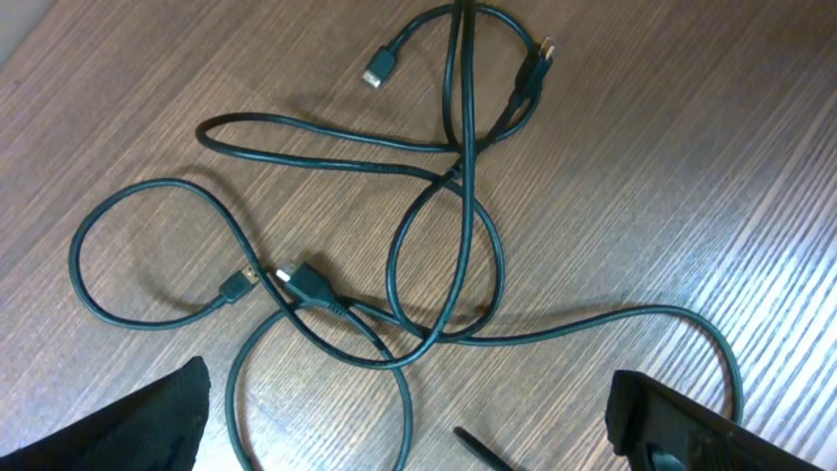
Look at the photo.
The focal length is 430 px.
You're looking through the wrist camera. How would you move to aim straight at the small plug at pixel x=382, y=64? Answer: left by 2.4 cm / up by 5.6 cm
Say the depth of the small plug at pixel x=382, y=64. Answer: 29.9 cm
